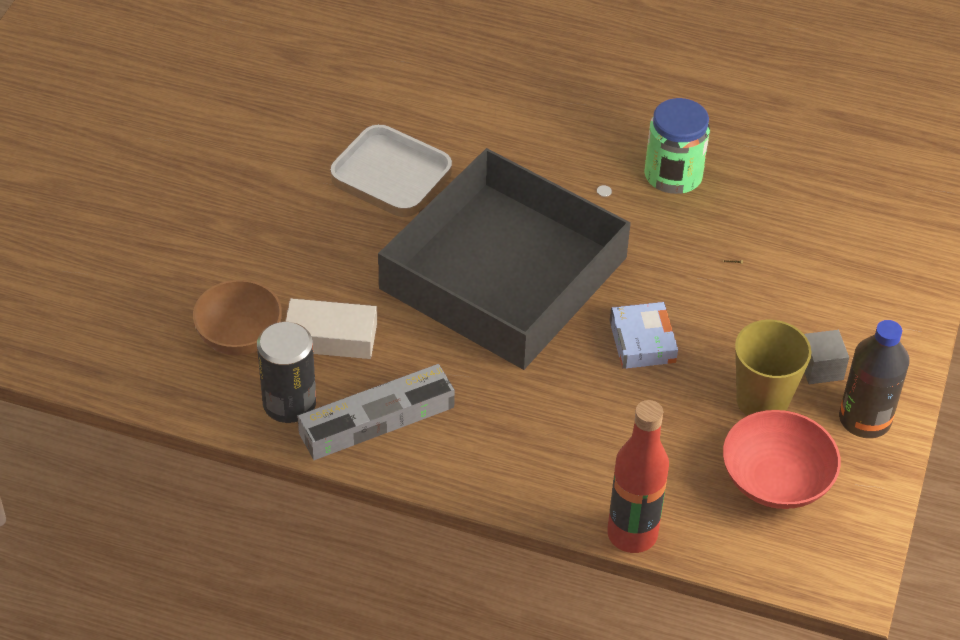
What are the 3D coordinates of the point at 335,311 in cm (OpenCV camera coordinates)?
(-18.2, -1.1, 254.9)

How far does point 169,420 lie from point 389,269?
0.34 metres

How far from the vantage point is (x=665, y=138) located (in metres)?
2.68

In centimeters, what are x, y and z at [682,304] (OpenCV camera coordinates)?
(26.2, -2.0, 261.7)

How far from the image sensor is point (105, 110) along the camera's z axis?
2.83 m

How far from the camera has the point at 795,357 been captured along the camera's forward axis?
2.48 m

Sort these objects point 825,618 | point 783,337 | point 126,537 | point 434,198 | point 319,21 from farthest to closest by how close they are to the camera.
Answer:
point 126,537 > point 319,21 > point 434,198 > point 783,337 > point 825,618

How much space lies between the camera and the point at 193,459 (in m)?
3.48

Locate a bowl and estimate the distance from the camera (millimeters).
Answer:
(235,315), 2580 millimeters

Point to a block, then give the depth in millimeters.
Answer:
(826, 357), 2504 millimeters

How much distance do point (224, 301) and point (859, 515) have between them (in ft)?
2.74

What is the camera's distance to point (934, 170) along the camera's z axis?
278.7cm

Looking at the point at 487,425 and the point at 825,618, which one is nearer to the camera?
the point at 825,618

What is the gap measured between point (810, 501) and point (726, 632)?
95.6 centimetres

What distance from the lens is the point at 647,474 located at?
2.25 m

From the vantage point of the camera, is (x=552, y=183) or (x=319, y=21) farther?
(x=319, y=21)

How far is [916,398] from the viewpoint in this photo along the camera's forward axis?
2.52m

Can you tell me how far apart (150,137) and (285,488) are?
853 mm

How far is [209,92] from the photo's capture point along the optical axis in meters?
2.86
